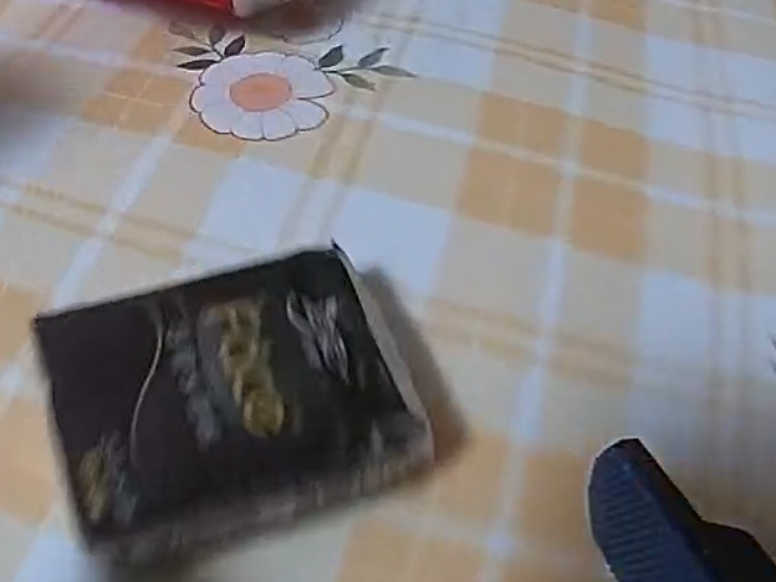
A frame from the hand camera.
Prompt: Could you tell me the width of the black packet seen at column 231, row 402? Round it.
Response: 6 cm

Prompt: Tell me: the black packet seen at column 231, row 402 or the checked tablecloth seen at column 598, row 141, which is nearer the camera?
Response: The black packet

